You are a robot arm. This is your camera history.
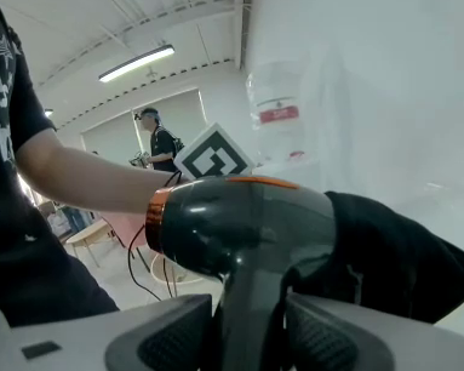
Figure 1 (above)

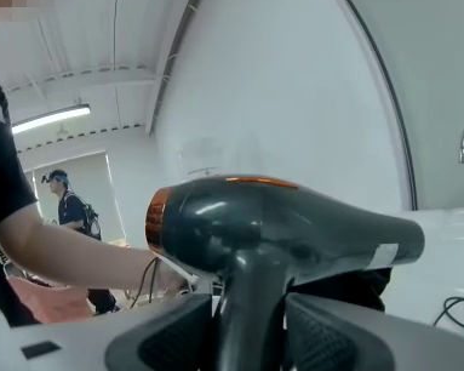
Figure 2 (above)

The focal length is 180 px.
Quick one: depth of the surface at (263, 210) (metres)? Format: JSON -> {"result_m": 0.10}
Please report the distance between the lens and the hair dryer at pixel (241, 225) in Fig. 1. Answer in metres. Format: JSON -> {"result_m": 0.10}
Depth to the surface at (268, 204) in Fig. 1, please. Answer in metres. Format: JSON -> {"result_m": 0.10}
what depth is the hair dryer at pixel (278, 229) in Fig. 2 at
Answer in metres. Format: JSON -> {"result_m": 0.10}
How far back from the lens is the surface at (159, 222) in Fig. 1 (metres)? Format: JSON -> {"result_m": 0.11}
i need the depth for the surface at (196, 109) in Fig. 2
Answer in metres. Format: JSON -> {"result_m": 1.69}
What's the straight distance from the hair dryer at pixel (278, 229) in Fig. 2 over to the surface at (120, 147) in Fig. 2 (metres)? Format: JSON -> {"result_m": 4.36}
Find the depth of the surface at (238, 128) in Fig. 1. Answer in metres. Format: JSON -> {"result_m": 3.91}
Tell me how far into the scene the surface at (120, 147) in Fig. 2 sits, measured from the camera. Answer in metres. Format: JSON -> {"result_m": 3.63}
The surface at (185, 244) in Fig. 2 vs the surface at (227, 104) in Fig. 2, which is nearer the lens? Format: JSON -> {"result": "surface at (185, 244) in Fig. 2"}
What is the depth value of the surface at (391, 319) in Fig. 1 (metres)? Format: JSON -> {"result_m": 0.05}
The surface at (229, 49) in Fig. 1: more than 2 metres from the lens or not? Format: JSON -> {"result": true}
